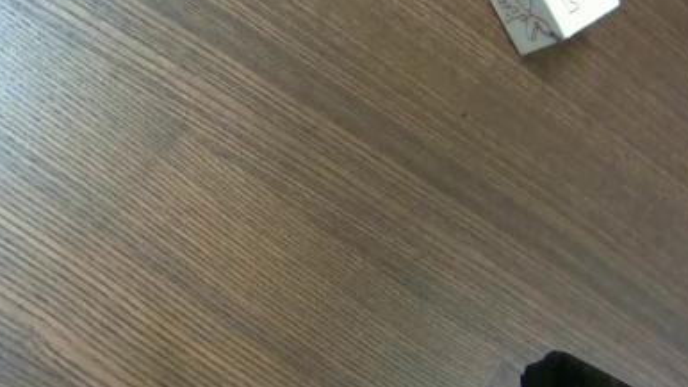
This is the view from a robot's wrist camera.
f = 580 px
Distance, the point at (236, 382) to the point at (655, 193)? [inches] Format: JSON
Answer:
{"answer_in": 8.2}
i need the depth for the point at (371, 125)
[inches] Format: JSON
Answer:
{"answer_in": 9.6}
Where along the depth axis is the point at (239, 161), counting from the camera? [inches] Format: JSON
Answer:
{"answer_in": 8.9}
